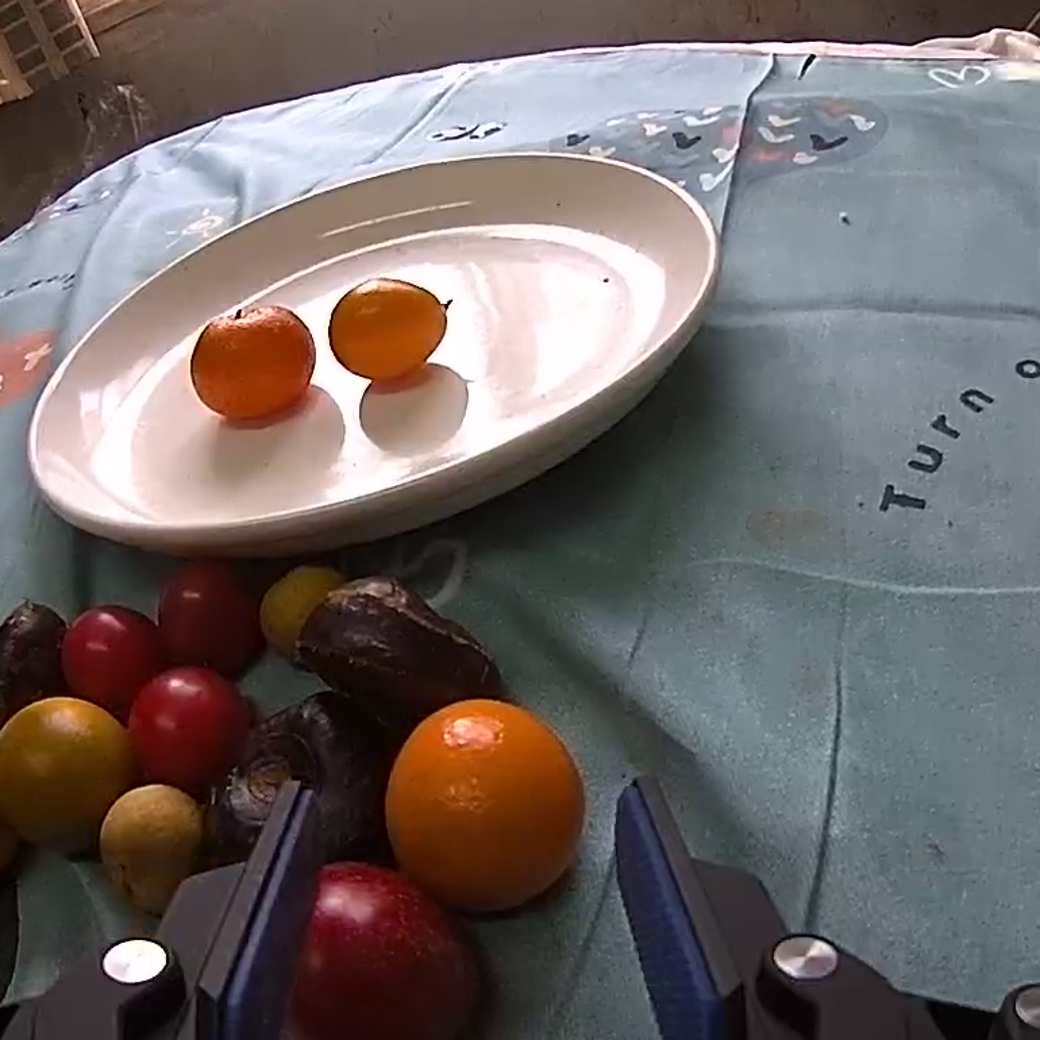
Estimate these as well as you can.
- closest to cam between the white plate located at (572, 274) and the red fruit located at (385, 982)?
- the red fruit
- Grasp planning: width of the orange located at (482, 811)?
- approx. 3.6 cm
